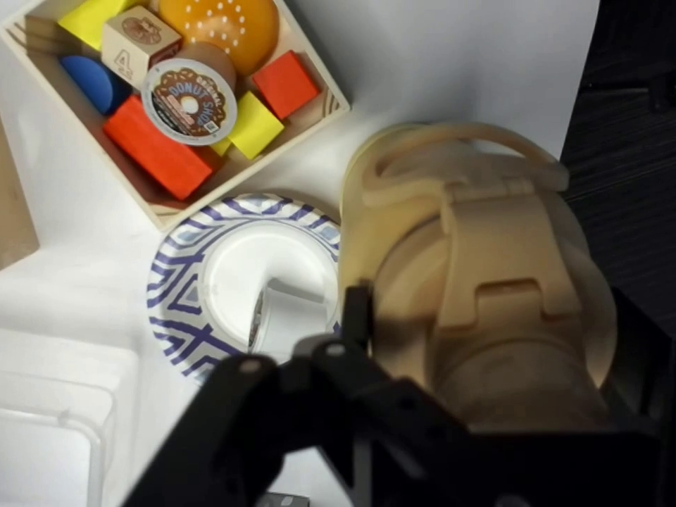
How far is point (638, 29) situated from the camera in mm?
1041

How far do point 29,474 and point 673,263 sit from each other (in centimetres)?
136.4

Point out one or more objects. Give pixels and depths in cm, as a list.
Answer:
- bowl [234,271]: 38.5 cm

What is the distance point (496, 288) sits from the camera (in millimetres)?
123

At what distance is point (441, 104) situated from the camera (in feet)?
1.15

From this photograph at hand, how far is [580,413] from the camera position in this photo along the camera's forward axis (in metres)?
0.11

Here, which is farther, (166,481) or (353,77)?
(353,77)

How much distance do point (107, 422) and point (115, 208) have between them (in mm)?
145

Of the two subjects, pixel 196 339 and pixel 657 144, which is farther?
pixel 657 144

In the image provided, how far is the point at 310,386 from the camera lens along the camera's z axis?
11.6 cm

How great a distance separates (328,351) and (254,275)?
273 mm

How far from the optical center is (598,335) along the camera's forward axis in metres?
0.13

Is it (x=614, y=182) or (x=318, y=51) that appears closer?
(x=318, y=51)

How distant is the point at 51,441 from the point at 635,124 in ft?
4.08

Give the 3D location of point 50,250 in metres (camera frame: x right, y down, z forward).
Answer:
(-0.203, -0.002, 0.386)

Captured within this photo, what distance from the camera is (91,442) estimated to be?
11.78 inches

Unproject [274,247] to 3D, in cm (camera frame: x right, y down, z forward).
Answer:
(-4.5, -0.4, 37.7)

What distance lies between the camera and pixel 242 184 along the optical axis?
0.37 meters
